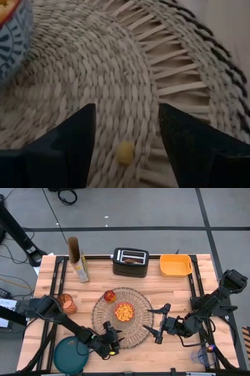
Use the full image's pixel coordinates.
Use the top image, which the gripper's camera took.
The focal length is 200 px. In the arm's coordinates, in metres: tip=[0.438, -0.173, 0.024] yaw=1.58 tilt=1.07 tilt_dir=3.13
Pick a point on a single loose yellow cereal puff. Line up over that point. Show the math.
Single loose yellow cereal puff: at (125, 152)
Spot straight below the gripper: (126, 134)
Offset right in the picture ≈ -0.001 m
Offset up in the picture ≈ -0.012 m
Picture right, in the arm's axes = (cos(yaw), sin(yaw)) = (cos(1.58), sin(1.58)) = (-0.009, 1.000)
Picture up, in the arm's axes = (-sin(yaw), cos(yaw)) = (-1.000, -0.009)
Move = offset right · picture right + offset up · picture up = -0.001 · (-0.009, 1.000) + (-0.012) · (-1.000, -0.009) = (0.012, -0.001) m
Target = tip + move = (0.438, -0.173) + (0.012, -0.001) = (0.450, -0.174) m
Distance to move = √(0.012² + (-0.001)²) = 0.012 m
Already lined up (within 0.02 m)? 0.012 < 0.02, so yes
